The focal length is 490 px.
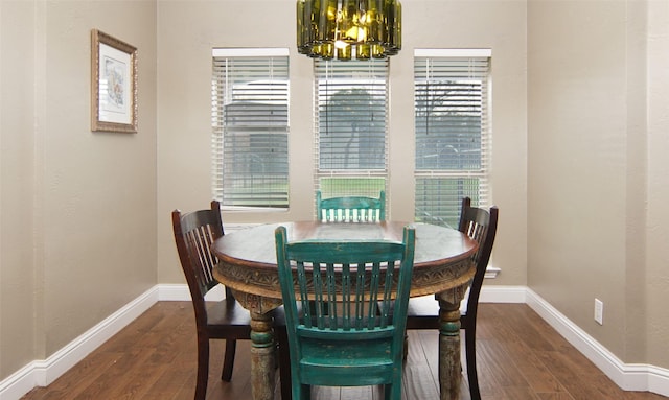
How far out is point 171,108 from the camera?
13.5 feet

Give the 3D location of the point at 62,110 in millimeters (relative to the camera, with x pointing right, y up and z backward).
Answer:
(-1530, 505, -2762)

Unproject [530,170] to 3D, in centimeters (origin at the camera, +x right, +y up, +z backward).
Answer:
(158, 24, -397)

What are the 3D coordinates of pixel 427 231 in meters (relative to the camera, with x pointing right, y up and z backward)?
(0.48, -0.16, -2.54)

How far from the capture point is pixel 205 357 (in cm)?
209

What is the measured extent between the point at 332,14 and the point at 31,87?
63.7 inches

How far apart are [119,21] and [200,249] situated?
6.86 ft

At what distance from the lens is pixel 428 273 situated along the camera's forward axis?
1.83 meters

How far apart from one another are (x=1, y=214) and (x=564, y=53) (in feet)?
11.2

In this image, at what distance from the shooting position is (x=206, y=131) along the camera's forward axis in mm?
4121

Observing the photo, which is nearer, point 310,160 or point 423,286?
point 423,286

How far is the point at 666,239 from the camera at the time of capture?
2.44m

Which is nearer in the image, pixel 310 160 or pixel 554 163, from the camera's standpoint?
pixel 554 163

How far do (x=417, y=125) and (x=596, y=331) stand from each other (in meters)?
2.06

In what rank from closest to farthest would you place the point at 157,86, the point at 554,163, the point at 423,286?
the point at 423,286
the point at 554,163
the point at 157,86

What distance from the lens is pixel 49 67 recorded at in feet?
8.64

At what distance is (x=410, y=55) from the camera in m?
4.06

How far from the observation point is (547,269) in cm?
363

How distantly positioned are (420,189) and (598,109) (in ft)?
5.26

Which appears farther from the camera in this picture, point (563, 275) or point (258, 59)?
point (258, 59)

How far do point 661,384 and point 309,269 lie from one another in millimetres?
1945

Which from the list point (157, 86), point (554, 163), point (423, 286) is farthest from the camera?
point (157, 86)

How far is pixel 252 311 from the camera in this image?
185cm
